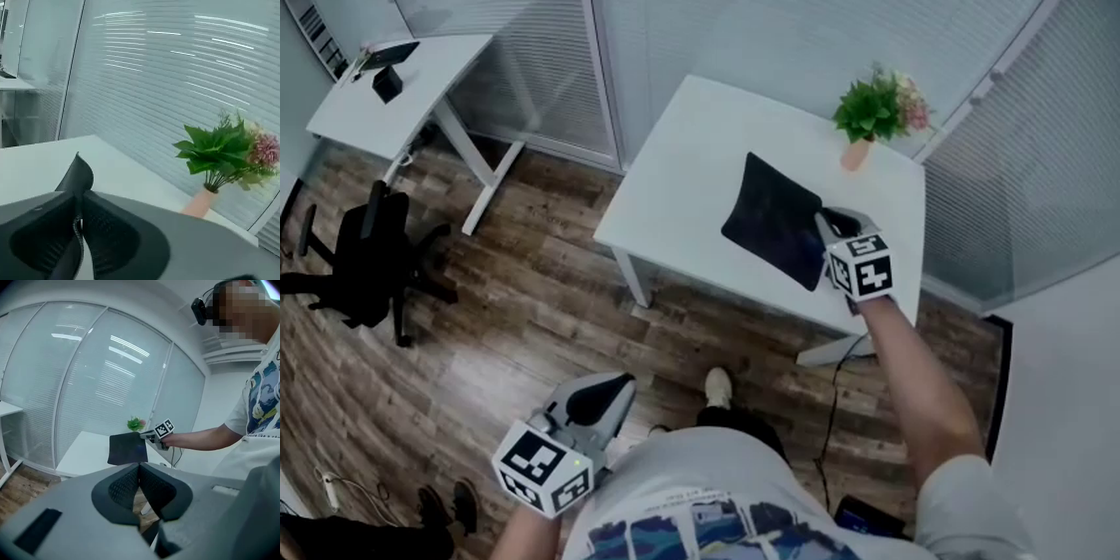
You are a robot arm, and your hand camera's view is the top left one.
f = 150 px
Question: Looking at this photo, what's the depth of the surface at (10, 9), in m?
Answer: 1.321

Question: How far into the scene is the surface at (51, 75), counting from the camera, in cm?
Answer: 92.2

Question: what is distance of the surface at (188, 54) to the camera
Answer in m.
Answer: 0.523

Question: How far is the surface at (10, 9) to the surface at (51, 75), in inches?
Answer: 89.9

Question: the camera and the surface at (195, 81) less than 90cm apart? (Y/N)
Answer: Y.

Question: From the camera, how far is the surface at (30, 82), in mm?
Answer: 1129

